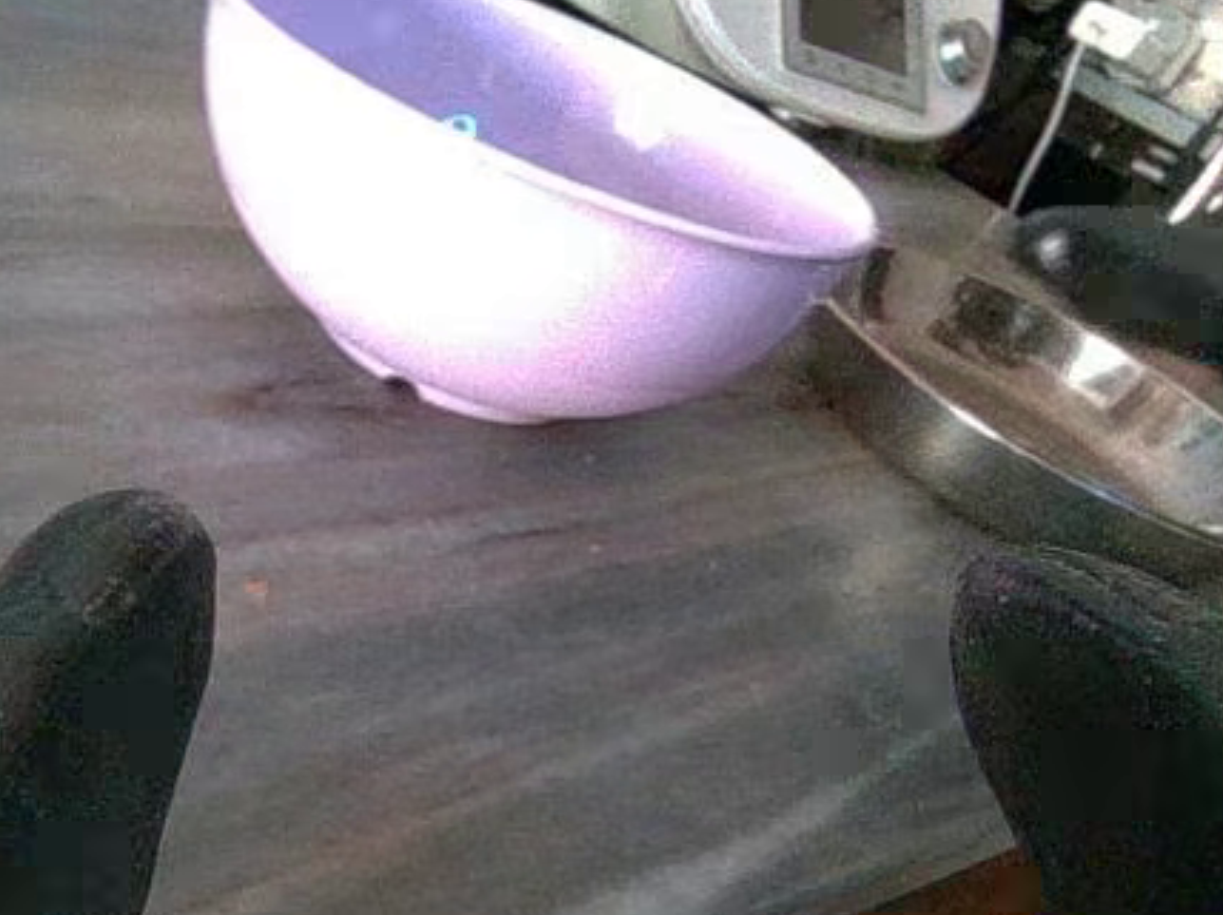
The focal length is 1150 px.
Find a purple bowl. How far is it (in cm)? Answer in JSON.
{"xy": [508, 172], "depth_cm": 17.0}
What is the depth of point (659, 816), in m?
0.166
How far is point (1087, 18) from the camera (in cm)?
82.7
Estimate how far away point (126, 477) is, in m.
0.181
